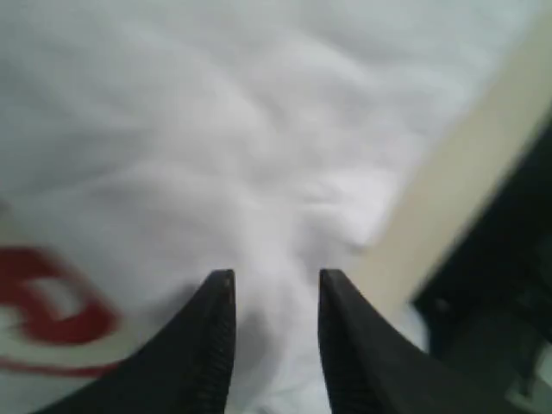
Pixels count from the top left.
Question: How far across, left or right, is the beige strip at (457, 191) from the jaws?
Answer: Right 8.5 cm.

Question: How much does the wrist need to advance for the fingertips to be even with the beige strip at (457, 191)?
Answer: Approximately 8.9 cm.

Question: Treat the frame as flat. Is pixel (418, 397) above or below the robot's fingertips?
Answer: Below.

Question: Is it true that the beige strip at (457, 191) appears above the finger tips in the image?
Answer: Yes.

